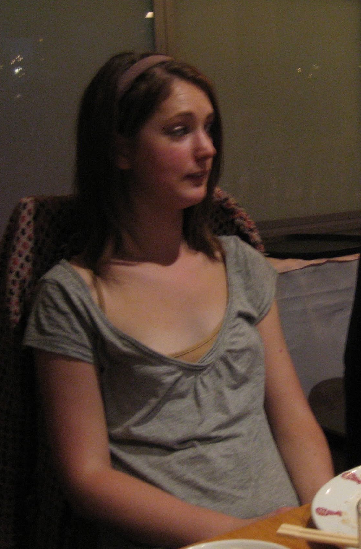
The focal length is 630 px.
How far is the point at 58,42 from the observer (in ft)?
6.93

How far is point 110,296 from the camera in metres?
1.05

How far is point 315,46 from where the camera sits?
2850mm

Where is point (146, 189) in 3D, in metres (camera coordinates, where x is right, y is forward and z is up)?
(-0.06, 1.11, 0.15)

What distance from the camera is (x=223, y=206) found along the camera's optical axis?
4.35ft

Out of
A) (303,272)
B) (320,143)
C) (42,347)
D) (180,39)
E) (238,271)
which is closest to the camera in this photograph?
(42,347)

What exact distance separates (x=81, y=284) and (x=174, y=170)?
0.25 m

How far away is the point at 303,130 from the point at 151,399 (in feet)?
6.98

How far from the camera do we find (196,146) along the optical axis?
1070 millimetres

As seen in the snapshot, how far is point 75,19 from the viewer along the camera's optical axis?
84.6 inches

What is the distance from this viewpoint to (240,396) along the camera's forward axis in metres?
1.06

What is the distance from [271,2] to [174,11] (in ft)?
1.81

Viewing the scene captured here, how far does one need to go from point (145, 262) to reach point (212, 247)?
161mm

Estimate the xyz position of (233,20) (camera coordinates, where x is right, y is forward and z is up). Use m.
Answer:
(0.22, 2.57, 1.04)

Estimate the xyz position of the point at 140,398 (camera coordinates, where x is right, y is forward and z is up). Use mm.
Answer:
(-63, 1003, -197)

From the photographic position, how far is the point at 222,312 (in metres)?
1.12

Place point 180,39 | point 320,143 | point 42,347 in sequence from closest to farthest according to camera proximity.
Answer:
point 42,347 → point 180,39 → point 320,143

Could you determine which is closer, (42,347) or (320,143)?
(42,347)

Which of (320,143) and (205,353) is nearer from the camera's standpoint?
(205,353)

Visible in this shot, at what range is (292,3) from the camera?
2.75 meters

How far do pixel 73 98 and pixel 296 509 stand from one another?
176 cm

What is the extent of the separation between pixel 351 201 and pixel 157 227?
86.2 inches

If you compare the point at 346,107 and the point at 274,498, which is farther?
the point at 346,107
